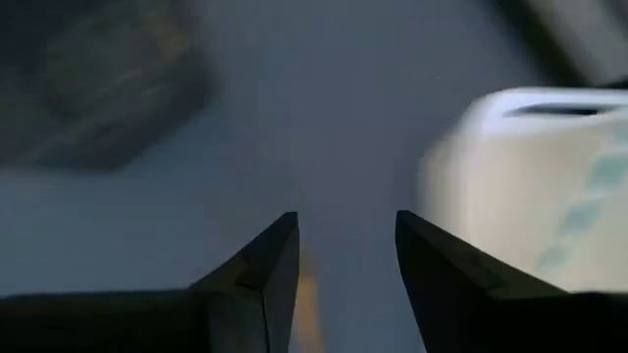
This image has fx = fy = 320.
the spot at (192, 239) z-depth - 23.3 centimeters
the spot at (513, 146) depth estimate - 24.4 centimeters
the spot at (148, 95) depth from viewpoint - 24.7 centimeters
